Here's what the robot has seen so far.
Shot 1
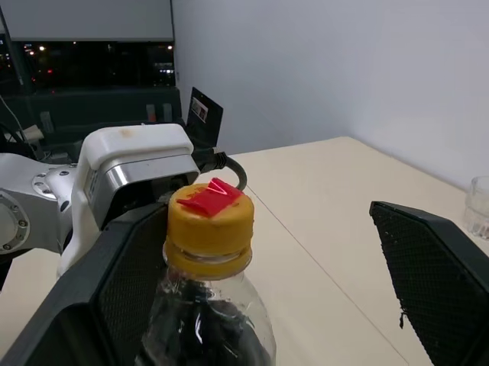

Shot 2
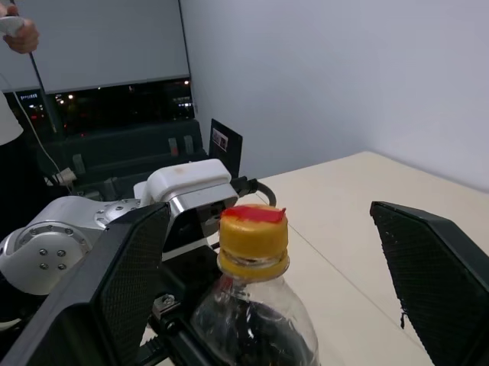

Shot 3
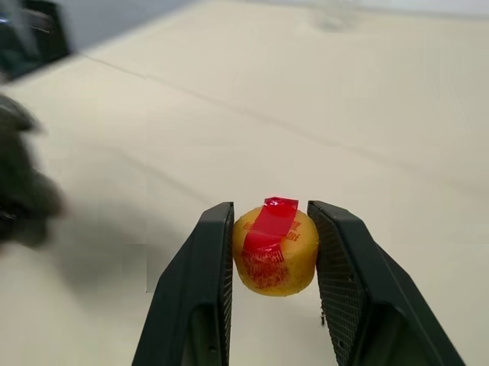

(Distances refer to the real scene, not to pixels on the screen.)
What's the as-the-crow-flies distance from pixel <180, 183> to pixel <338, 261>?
24.1 cm
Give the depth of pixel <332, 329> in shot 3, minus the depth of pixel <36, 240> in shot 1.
-13.4 cm
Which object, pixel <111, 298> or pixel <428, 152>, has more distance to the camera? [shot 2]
Pixel <428, 152>
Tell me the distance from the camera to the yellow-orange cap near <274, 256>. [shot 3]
7.9 cm
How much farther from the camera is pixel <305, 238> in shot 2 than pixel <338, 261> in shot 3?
44.6 cm
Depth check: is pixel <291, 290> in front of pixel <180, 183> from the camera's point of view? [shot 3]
Yes
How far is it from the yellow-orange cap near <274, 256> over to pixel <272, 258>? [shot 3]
0.1 cm
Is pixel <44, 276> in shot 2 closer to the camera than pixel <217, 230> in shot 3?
No
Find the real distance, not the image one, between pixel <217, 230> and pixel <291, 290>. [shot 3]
2.7 cm
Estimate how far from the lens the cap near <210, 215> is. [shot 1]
8.9 cm
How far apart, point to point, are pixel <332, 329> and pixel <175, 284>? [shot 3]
4.1 cm
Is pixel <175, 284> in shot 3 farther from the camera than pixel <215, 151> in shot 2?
No
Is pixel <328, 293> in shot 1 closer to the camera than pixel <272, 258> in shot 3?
No
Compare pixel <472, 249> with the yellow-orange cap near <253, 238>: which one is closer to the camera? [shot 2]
Pixel <472, 249>
